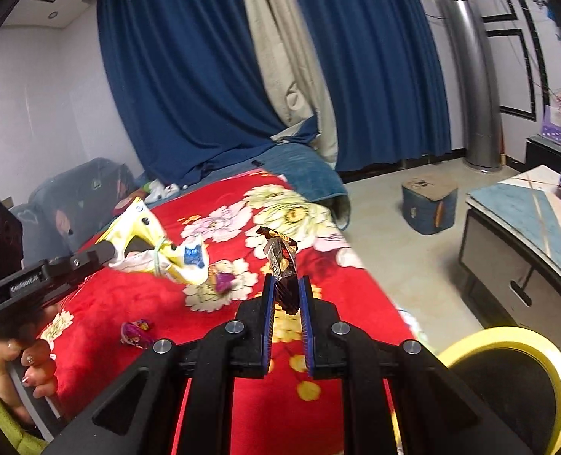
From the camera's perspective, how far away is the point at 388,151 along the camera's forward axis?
172.0 cm

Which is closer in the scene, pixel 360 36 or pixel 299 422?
pixel 299 422

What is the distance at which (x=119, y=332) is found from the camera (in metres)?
0.252

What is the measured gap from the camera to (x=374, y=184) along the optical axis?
5.749 ft

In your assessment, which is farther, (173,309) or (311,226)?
(311,226)

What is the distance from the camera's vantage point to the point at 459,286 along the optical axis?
748mm

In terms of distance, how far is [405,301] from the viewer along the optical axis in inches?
32.01

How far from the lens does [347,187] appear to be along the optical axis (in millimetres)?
1834

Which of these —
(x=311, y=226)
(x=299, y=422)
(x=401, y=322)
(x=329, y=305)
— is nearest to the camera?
(x=329, y=305)

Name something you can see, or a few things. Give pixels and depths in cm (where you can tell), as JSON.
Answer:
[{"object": "yellow-rimmed bin", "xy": [525, 350]}, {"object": "dark wrapper", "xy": [281, 259], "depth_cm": 13.4}]

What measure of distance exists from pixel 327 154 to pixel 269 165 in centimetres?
80.1

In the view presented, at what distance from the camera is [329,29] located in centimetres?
121.4

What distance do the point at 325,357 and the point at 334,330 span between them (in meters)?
0.012

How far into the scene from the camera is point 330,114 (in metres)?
1.616

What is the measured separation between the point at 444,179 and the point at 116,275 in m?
1.467

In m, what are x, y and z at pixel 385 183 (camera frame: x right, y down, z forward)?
(0.844, -0.357, 1.717)

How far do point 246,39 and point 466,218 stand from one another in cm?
165.9

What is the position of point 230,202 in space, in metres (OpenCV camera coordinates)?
(-0.118, -0.060, 0.540)
